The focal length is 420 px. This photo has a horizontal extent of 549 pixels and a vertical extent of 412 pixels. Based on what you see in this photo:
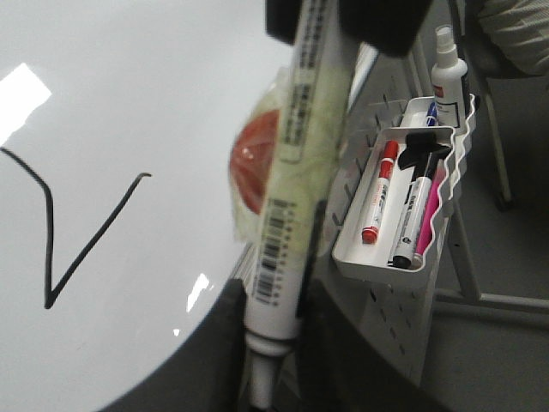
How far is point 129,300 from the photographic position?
0.678 ft

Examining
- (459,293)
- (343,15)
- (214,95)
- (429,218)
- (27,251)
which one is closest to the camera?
(343,15)

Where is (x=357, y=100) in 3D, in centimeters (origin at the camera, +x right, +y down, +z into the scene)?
(8.1, -8.6, 41.4)

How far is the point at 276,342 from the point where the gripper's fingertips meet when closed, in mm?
22

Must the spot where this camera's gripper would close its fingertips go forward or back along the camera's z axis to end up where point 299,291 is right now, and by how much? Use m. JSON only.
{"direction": "back", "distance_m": 0.022}

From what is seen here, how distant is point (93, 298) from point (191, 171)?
3.45 inches

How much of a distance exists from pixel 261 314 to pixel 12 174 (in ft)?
0.590

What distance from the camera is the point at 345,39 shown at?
0.092 meters

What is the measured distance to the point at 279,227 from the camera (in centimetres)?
9.2

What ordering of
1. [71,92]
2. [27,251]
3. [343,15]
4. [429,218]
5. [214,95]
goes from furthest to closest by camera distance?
[429,218] > [214,95] > [71,92] > [27,251] > [343,15]

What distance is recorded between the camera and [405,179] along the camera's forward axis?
0.459 metres

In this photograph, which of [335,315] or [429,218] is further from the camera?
[429,218]

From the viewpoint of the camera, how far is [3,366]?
0.177 m

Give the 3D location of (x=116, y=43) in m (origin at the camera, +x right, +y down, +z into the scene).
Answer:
(-0.102, -0.094, 0.275)

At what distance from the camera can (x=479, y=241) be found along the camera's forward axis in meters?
1.242

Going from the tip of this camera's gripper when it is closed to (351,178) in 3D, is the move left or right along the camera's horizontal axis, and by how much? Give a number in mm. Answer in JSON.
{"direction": "right", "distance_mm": 81}

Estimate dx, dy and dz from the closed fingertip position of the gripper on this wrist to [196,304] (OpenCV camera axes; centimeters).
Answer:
(-4.0, 2.6, 10.1)

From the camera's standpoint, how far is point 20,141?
8.80 inches

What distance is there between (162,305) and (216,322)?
13.4cm

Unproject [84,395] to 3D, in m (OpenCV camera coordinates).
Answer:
(-0.081, 0.088, 0.183)

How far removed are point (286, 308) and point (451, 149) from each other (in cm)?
41.1

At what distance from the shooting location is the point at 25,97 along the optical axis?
0.773 ft

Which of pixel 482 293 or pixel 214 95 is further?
pixel 482 293

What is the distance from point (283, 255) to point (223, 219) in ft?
0.511

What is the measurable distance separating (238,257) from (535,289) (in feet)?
3.641

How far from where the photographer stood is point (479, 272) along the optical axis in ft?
3.861

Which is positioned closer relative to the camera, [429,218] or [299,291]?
[299,291]
